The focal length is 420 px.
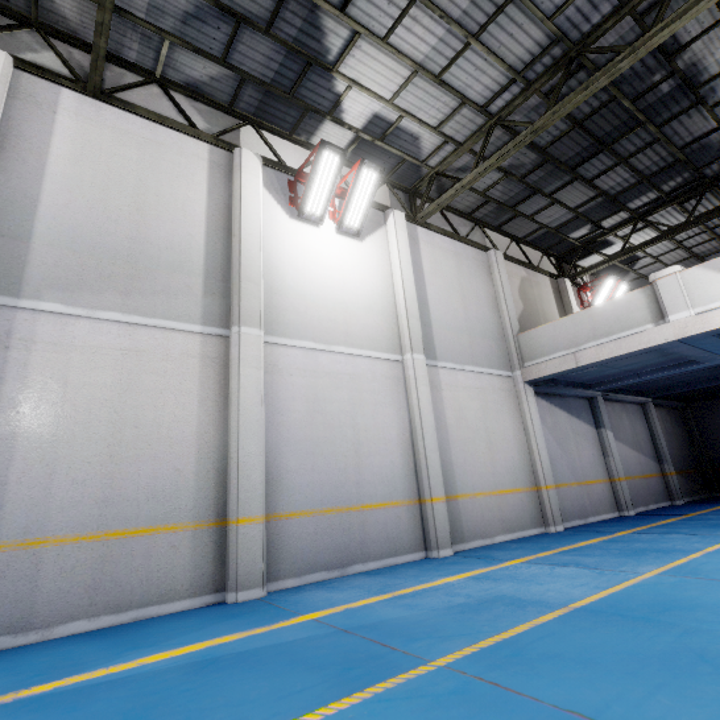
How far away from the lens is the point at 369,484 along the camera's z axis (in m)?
8.09

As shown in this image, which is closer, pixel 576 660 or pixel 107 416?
pixel 576 660

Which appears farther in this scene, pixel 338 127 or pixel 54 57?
pixel 338 127

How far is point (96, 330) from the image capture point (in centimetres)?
601

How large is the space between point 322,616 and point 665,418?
17887 millimetres

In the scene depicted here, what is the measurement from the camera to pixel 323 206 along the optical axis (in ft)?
29.3

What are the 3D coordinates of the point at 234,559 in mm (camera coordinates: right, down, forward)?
(-1806, 2838, 6099)

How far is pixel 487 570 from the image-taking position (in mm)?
6825

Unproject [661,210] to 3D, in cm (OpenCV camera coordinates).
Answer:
(961, -481, 1355)

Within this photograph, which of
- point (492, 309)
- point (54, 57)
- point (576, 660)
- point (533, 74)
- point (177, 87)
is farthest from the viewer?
point (492, 309)

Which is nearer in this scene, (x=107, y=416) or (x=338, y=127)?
(x=107, y=416)

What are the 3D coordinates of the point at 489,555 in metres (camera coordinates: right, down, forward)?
(2.41, 3.63, 8.10)

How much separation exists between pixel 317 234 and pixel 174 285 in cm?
344

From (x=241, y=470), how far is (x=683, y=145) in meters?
13.4

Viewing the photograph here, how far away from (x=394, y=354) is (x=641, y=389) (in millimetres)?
11188

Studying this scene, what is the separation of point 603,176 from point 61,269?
13301 millimetres

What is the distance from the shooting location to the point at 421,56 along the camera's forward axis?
7994mm

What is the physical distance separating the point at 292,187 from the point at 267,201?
83cm

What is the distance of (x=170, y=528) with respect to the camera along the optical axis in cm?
591

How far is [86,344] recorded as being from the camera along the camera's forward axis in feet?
19.3

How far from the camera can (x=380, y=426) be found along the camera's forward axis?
28.3 feet

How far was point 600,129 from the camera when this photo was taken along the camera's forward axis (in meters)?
10.3

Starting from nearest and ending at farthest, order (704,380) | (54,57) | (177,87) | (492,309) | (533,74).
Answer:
(54,57) < (177,87) < (533,74) < (492,309) < (704,380)
